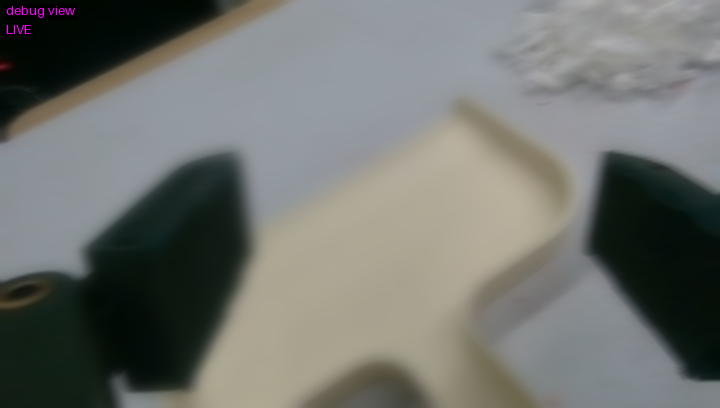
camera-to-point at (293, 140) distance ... 28.1 cm
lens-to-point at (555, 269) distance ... 17.6 cm
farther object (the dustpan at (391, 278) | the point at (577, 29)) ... the point at (577, 29)
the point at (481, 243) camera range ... 19.4 cm
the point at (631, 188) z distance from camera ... 8.9 cm
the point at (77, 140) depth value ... 35.1 cm
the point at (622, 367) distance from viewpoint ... 14.5 cm
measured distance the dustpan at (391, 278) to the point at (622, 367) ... 9.0 cm
